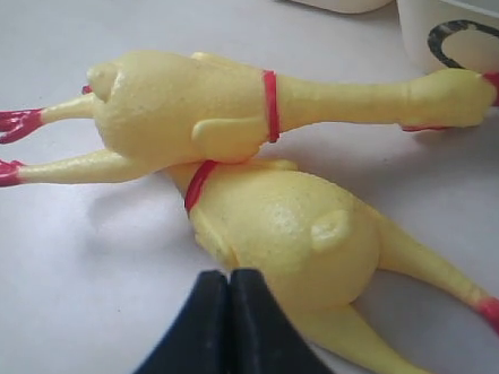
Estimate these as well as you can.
the rubber chicken @ <265, 216> side-to-side offset (cm; use signs: + is right) = 2
fingertips to the rubber chicken @ <265, 216> along approach axis (cm) = 19
